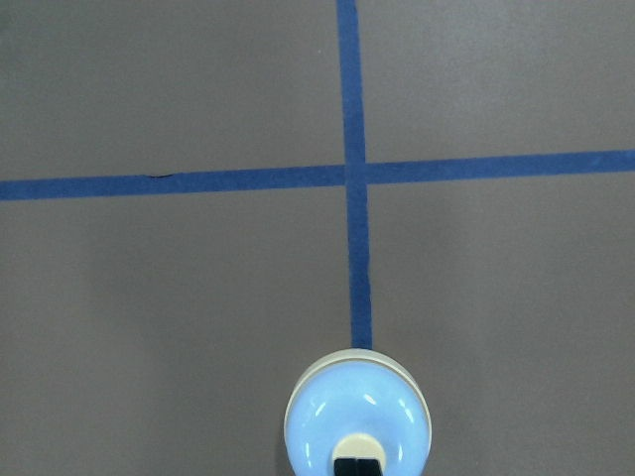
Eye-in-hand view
> Depth of pixel (567, 273) from the viewer?
About 0.208 metres.
> For the log: distance between pixel (449, 171) and pixel (190, 426)?
About 0.172 metres.
> Guess how far pixel (549, 118) is from the lens.
About 0.210 metres.
> Distance from pixel (83, 232) to pixel (567, 273)?
About 0.229 metres.
> How far is pixel (83, 232) from me, looking through this camera?
About 0.223 metres.
> What's the depth of pixel (432, 63) in this frame?
About 0.215 metres.
